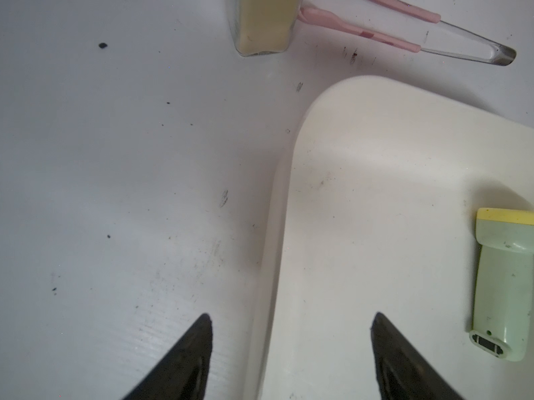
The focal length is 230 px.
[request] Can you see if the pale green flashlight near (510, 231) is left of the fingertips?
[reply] No.
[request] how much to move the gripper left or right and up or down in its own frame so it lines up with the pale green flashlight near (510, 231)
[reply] Right by 7.4 inches, down by 0.9 inches.
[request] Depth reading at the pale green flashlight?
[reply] 7.5 inches.
